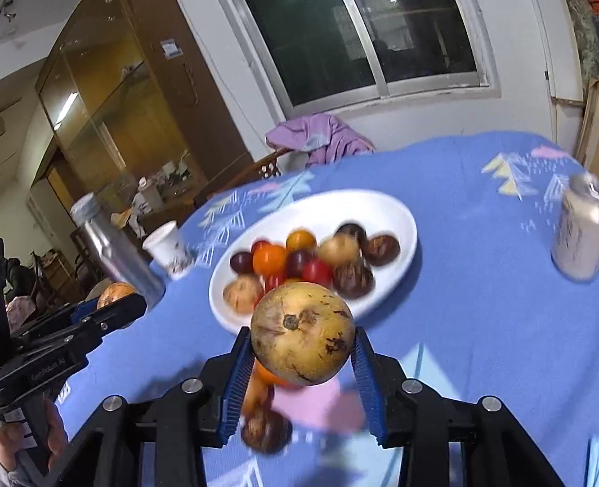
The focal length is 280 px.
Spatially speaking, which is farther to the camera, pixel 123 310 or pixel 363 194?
pixel 363 194

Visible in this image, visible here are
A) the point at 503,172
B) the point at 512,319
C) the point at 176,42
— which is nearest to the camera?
the point at 512,319

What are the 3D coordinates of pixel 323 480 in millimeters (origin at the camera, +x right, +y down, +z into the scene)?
(17, 167, 143)

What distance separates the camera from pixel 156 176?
156.7 cm

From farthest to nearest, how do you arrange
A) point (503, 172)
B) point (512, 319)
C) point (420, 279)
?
point (503, 172) → point (420, 279) → point (512, 319)

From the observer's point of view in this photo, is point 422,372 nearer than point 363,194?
Yes

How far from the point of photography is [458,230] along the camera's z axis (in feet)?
0.970

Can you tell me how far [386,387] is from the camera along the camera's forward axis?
0.236 feet

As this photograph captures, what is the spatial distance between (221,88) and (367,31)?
826 mm

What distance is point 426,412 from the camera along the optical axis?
0.057m

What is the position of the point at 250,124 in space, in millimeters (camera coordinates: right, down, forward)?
(-272, -667, 1437)

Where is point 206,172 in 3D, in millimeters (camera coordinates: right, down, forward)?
(-440, -342, 1240)

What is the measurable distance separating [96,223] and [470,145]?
67.7 cm

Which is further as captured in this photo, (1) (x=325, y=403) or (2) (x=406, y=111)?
(2) (x=406, y=111)

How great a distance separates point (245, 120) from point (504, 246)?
4.809 ft

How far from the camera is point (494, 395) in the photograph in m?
0.142

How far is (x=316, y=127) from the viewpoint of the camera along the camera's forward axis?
1.071 m

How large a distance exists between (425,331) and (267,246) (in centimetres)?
20.0

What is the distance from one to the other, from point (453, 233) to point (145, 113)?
1.411 meters

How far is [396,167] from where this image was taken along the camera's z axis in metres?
0.478

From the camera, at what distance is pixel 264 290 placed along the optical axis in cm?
30.4

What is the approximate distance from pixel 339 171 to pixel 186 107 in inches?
38.36

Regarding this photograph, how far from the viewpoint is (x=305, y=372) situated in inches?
3.83
